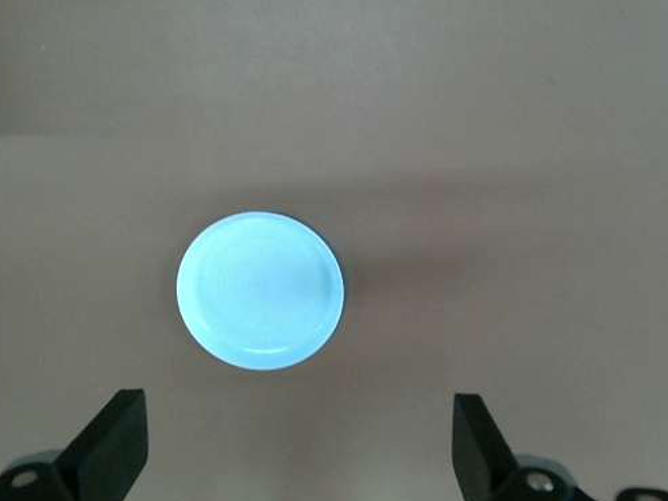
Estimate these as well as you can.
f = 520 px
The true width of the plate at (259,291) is 18.8 cm.
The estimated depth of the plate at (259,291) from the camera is 59.1 cm.
